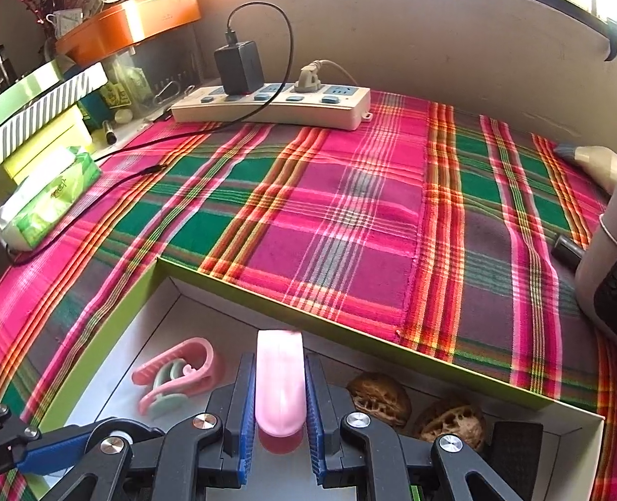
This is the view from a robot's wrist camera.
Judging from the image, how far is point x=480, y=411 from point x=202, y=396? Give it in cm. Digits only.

12.5

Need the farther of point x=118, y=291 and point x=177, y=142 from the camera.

point x=177, y=142

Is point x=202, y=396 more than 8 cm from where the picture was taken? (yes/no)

Yes

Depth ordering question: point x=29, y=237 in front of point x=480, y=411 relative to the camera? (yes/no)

No

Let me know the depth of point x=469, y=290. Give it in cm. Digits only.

15.8

